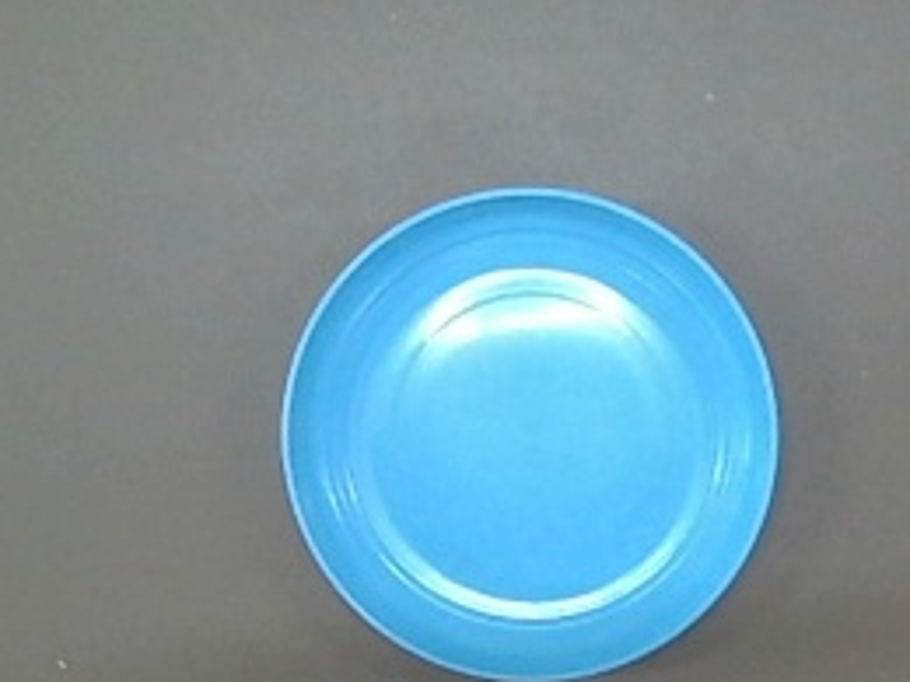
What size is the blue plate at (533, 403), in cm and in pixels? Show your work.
Actual span ≈ 19.7 cm
Opposite edges: (532, 190), (532, 680)
Apparent span = 680 − 190 = 490 px
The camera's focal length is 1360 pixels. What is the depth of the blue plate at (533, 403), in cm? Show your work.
Depth = focal length × actual span / apparent span = 1360 × 19.7 / 490 = 54.7 cm
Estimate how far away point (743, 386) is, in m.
0.545
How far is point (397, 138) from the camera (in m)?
0.552
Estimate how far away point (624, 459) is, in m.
0.558
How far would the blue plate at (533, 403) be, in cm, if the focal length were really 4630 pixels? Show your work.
Depth = focal length × actual span / apparent span = 4630 × 19.7 / 490 = 186.1 cm
